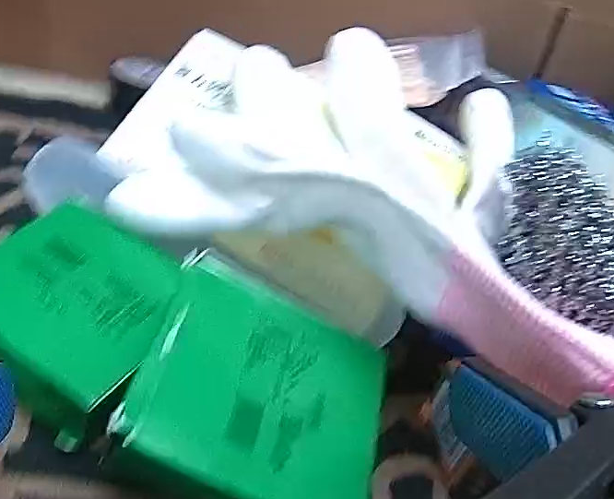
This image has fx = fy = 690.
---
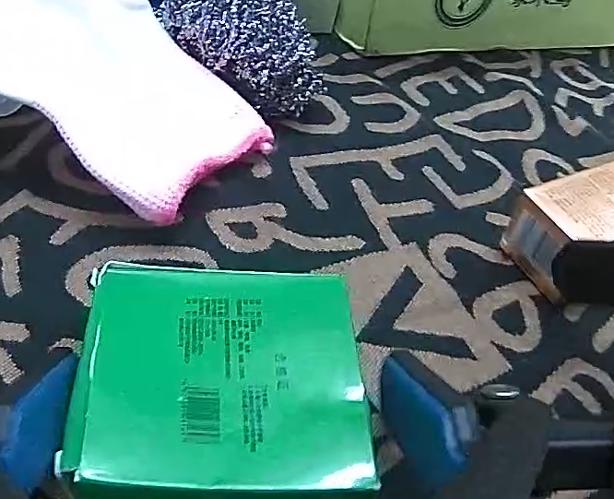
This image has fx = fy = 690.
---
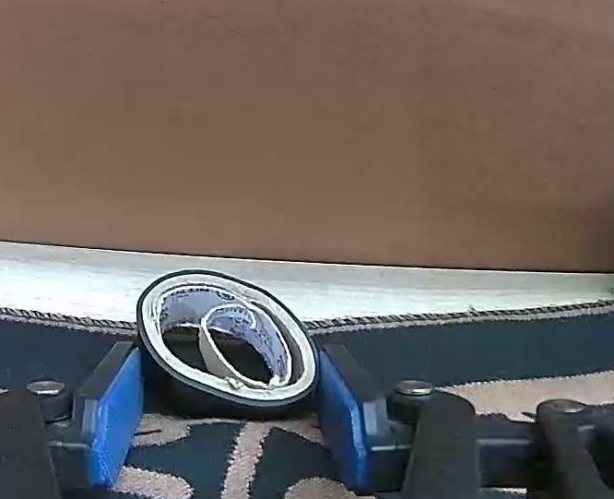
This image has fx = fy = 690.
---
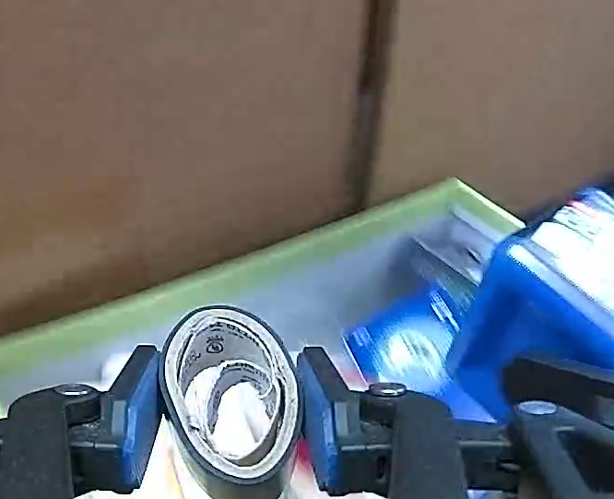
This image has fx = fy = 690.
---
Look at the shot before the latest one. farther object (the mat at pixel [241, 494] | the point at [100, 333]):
The point at [100, 333]
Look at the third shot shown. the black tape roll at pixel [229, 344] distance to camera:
6.4 inches
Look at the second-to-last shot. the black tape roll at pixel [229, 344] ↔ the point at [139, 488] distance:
1.6 inches
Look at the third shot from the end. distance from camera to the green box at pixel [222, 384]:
5.3 inches
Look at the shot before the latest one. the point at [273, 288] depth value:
7.9 inches
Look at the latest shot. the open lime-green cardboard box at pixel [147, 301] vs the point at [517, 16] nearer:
The open lime-green cardboard box at pixel [147, 301]
